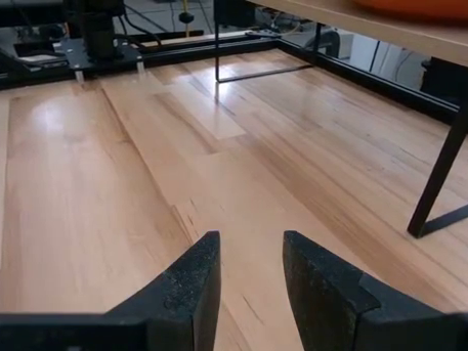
How far would my fingertips travel in a straight line to get to the orange plate at <462, 14>?
Roughly 258 mm.
